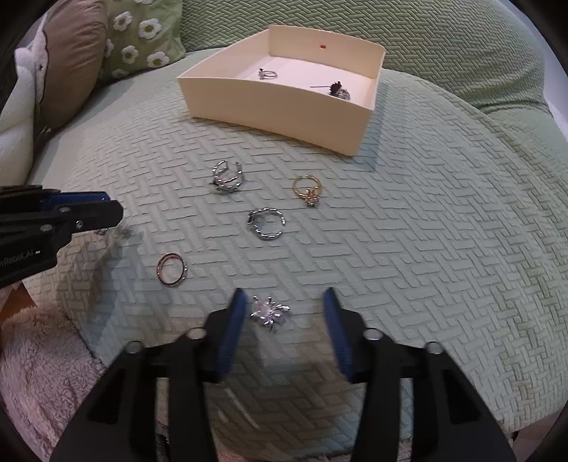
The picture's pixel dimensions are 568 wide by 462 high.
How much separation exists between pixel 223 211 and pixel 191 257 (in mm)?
38

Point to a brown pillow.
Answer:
(74, 53)

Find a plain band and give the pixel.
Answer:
[171,268]

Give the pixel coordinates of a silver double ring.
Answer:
(227, 177)

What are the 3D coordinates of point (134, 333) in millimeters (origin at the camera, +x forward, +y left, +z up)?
(112, 100, -66)

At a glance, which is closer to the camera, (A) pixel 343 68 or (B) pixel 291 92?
(B) pixel 291 92

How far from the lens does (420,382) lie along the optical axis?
54 millimetres

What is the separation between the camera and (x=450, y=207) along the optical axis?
0.147m

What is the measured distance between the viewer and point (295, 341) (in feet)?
0.375

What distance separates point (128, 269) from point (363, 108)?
0.649 feet

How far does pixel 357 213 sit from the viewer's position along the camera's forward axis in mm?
145

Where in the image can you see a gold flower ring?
(307,191)

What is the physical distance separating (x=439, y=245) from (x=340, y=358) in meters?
0.119

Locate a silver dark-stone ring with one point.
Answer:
(266, 221)

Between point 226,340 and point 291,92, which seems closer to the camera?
point 226,340

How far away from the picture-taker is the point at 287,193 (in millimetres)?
151

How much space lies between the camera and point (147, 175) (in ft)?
0.525

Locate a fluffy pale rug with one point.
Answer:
[38,355]

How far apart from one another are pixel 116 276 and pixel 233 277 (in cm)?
9.4

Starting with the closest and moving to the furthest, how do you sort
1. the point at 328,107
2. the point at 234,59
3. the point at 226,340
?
the point at 226,340, the point at 328,107, the point at 234,59

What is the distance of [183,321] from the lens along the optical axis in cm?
11.8

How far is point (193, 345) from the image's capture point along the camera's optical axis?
0.069 meters

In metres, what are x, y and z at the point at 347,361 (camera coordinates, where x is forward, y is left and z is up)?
(0.068, -0.024, -0.046)
